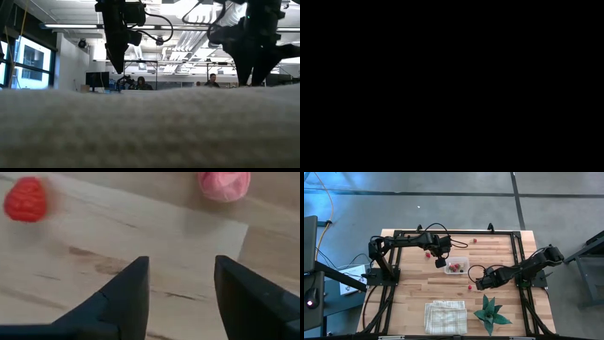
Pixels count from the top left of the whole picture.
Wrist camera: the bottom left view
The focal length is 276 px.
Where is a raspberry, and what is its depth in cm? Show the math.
Location: (25, 200)
Edge pixels: (25, 177), (25, 221)
Size in pixels = 221 − 177 = 44 px
True size ≈ 2.7 cm
Distance = focal length × true size ÷ size in pixels = 276 × 2.7 ÷ 44 = 16.9 cm
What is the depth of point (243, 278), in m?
0.08
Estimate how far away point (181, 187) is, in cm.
16.4
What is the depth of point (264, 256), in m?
0.17
